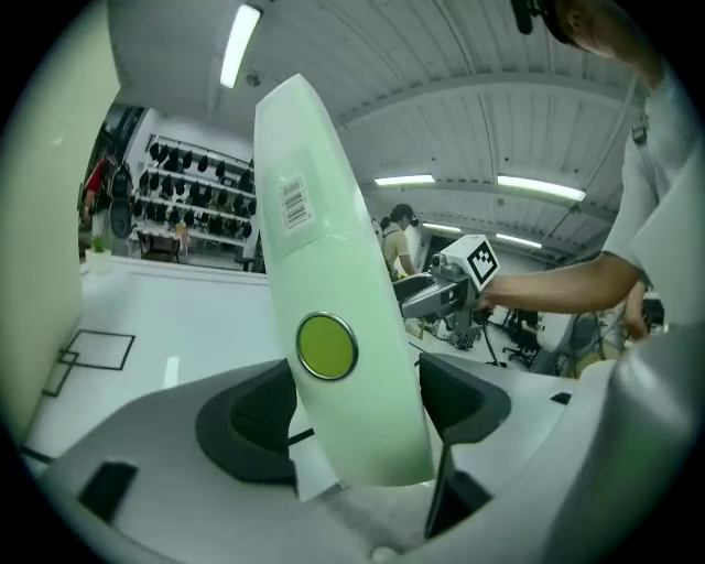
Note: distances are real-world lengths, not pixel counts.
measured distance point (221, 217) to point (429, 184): 4.01 m.
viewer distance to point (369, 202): 4.85 m.
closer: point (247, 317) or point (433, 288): Point (433, 288).
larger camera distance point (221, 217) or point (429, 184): Point (429, 184).
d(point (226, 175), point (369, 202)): 3.85 m.
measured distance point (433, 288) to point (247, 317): 0.32 m.
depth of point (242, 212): 2.43 m.
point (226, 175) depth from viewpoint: 2.06 m.
